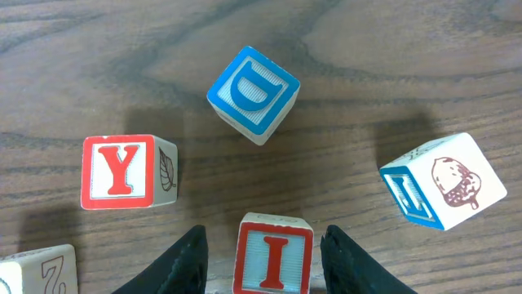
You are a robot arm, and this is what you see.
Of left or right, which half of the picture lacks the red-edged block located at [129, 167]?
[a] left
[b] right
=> b
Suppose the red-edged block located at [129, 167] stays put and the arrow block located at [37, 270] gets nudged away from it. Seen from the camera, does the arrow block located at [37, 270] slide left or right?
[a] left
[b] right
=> a
